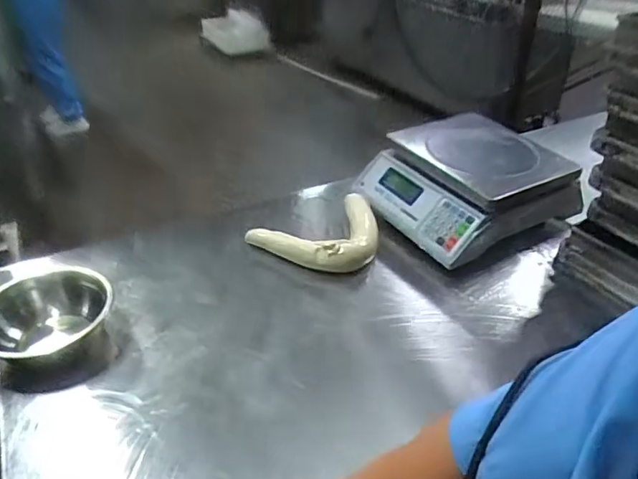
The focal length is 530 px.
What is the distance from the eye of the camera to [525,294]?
2.657 ft

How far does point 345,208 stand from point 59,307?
0.526m

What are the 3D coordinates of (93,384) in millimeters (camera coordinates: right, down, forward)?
(-289, 186, 680)

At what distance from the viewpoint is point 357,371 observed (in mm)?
712

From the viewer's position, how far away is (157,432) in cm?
61.7

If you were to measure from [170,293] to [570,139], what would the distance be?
128.1 cm

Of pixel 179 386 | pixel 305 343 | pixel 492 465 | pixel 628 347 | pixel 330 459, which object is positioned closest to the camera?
pixel 628 347

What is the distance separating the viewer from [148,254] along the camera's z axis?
35.92 inches

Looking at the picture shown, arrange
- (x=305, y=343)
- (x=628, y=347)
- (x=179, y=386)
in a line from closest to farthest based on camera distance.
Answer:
1. (x=628, y=347)
2. (x=179, y=386)
3. (x=305, y=343)

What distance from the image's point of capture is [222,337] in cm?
76.3

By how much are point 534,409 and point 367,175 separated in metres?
0.771

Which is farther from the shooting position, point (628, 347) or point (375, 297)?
point (375, 297)

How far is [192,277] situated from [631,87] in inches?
28.00

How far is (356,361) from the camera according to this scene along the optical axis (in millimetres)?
724

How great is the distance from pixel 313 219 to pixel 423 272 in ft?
0.868

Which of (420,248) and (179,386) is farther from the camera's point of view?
(420,248)

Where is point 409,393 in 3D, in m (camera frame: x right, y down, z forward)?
(0.119, 0.201, 0.696)

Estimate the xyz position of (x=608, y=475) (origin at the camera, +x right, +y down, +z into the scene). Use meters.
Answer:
(0.137, 0.112, 0.251)

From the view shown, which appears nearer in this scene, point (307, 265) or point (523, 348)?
point (523, 348)

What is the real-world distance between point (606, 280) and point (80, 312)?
809mm

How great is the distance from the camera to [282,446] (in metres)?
0.610

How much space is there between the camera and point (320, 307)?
0.797 m

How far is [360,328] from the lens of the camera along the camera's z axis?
0.762 metres
